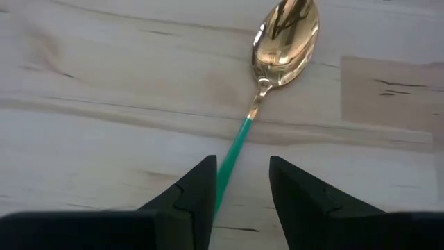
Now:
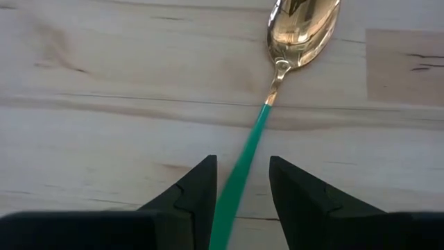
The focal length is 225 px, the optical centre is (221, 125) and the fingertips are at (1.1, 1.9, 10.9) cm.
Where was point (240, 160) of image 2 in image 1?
[221, 170]
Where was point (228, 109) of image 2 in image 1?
[211, 121]
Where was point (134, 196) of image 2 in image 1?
[116, 202]
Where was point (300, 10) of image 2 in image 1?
[281, 35]
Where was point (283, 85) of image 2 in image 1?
[264, 101]
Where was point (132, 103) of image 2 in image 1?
[118, 111]
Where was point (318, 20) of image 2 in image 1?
[298, 45]
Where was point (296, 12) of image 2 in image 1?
[278, 37]
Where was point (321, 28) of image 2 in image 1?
[300, 52]
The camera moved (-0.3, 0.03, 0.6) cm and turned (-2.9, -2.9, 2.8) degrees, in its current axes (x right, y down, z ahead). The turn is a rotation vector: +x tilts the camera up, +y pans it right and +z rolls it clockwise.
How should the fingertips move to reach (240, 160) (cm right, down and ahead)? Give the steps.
Same point in image 1: (221, 170)
Lens distortion: small
Corrected for the turn = (221, 170) rotated by (2.9, 2.9, -2.8) degrees = (234, 158)
Disparity in x = 234 - 240 = -6 px, too small to triangulate
Depth by eye ≈ 11.5 cm
Right of the camera = (x - centre x) · depth / focal length = (240 - 221) · 11.5 / 225 = 1.0 cm
Down from the camera = (y - centre y) · depth / focal length = (160 - 125) · 11.5 / 225 = 1.8 cm
Offset = (right, down, depth) - fingertips = (1.0, 1.8, 11.5) - (1.1, 1.9, 10.9) = (-0.1, -0.1, 0.6) cm
Between the fingers? maybe
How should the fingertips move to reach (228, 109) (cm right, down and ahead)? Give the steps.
Same point in image 1: (211, 121)
Lens distortion: small
Corrected for the turn = (211, 121) rotated by (2.9, 2.9, -2.8) degrees = (222, 110)
Disparity in x = 222 - 228 = -6 px, too small to triangulate
Depth by eye ≈ 12.3 cm
Right of the camera = (x - centre x) · depth / focal length = (228 - 221) · 12.3 / 225 = 0.4 cm
Down from the camera = (y - centre y) · depth / focal length = (109 - 125) · 12.3 / 225 = -0.9 cm
Offset = (right, down, depth) - fingertips = (0.4, -0.9, 12.3) - (1.1, 1.9, 10.9) = (-0.7, -2.8, 1.4) cm
Between the fingers? no
